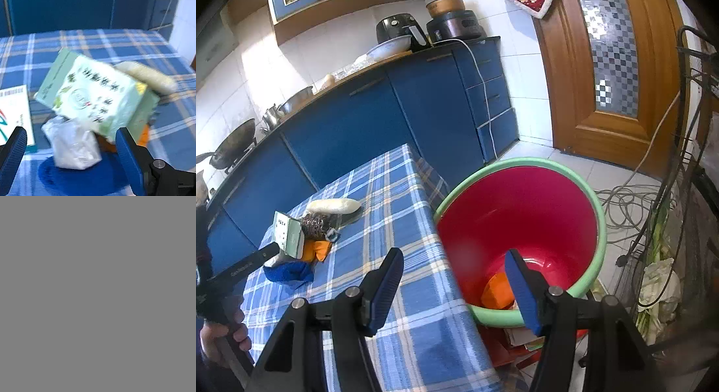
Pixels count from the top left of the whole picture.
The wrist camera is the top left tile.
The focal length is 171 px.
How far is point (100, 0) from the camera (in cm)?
65.1
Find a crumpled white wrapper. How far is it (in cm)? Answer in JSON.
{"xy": [73, 145], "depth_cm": 11.7}
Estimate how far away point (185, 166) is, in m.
0.15
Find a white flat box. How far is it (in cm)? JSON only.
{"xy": [10, 114], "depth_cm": 18.5}
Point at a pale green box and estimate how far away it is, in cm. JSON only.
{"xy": [96, 95], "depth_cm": 14.5}
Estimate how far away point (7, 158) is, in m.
0.08
